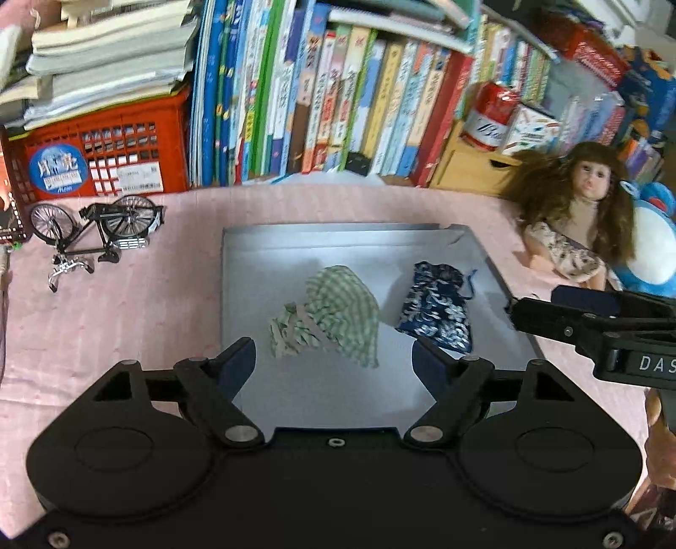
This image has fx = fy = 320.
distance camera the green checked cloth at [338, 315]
About 22.9 centimeters from the camera.
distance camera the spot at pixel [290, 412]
About 22.0 centimeters from the camera.
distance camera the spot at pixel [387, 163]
About 47.6 centimeters from the camera.
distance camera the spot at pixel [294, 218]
About 37.3 centimeters from the camera.
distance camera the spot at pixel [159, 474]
About 4.2 centimeters from the camera.
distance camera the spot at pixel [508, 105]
About 37.4 centimeters from the camera.
